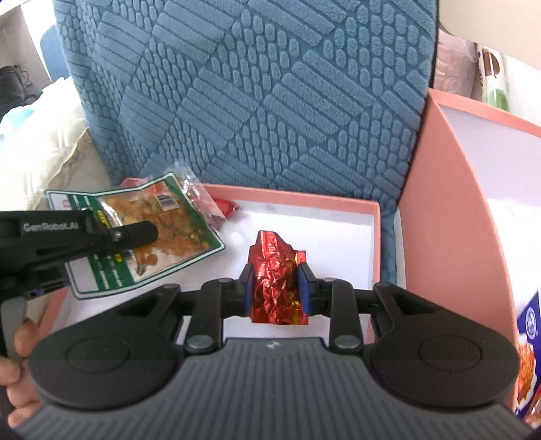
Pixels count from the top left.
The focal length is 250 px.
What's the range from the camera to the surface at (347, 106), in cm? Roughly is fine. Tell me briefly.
From the viewpoint of this photo, the surface at (347, 106) is 17 centimeters away.

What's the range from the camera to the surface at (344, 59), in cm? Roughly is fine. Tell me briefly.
From the viewpoint of this photo, the surface at (344, 59) is 15 centimeters away.

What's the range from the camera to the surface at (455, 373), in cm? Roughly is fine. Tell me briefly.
From the viewpoint of this photo, the surface at (455, 373) is 4 centimeters away.

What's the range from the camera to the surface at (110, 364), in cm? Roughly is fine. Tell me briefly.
From the viewpoint of this photo, the surface at (110, 364) is 4 centimeters away.

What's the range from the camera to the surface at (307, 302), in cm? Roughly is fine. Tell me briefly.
From the viewpoint of this photo, the surface at (307, 302) is 10 centimeters away.

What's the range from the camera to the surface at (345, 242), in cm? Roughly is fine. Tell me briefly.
From the viewpoint of this photo, the surface at (345, 242) is 22 centimeters away.

